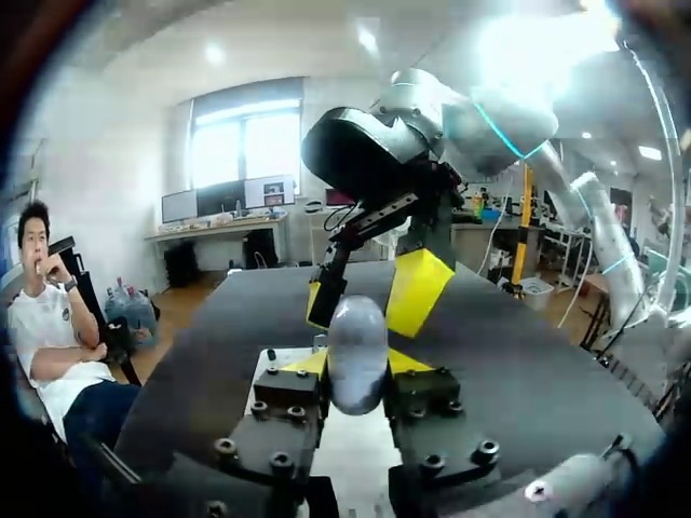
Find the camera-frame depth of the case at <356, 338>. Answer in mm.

About 78 millimeters.

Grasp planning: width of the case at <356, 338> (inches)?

About 0.9 inches.

